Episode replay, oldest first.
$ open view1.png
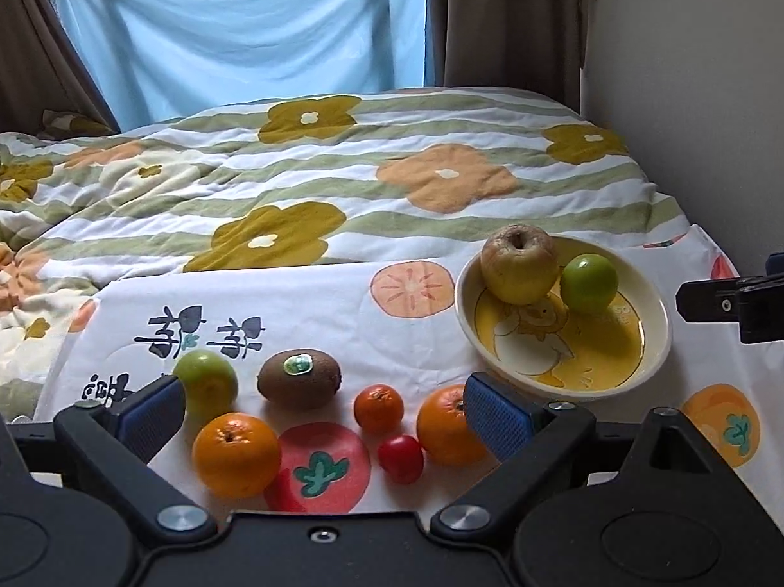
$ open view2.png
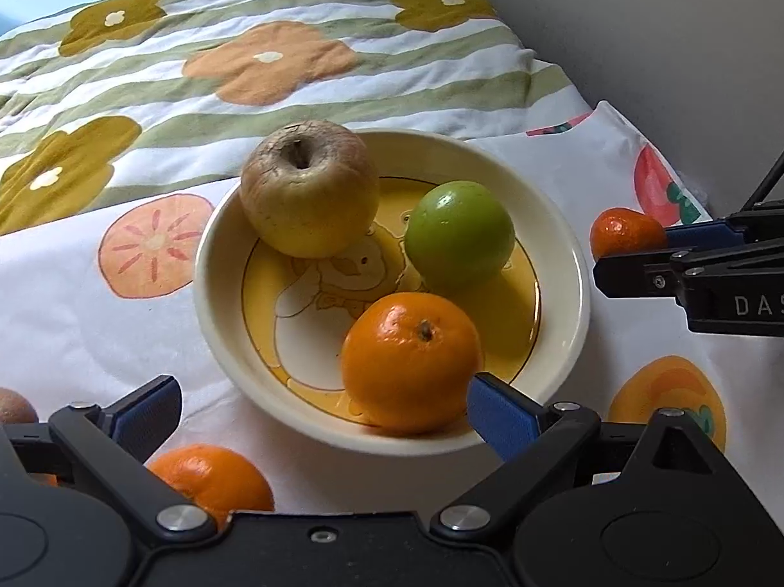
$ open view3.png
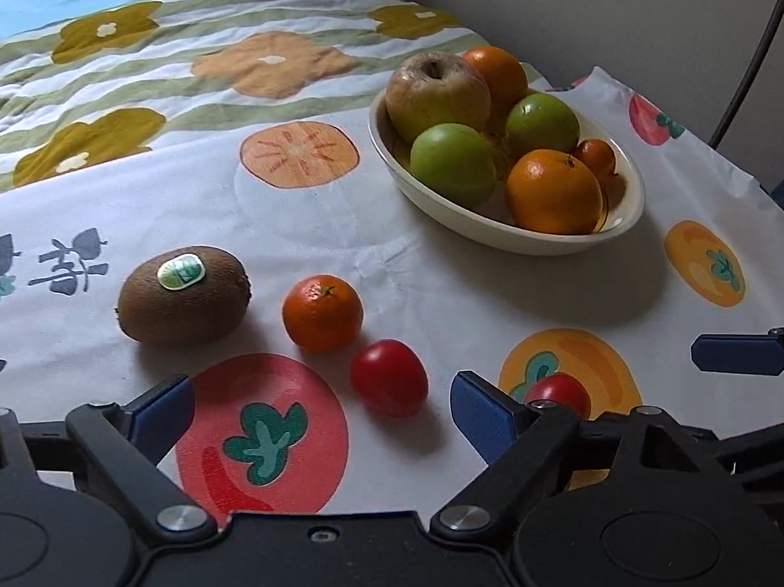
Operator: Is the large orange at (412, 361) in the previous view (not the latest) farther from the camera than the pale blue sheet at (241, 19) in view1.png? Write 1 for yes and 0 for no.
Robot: 0
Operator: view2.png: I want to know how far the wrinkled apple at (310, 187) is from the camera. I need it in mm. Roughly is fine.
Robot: 217
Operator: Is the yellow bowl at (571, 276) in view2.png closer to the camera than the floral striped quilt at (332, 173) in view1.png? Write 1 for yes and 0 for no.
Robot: 1
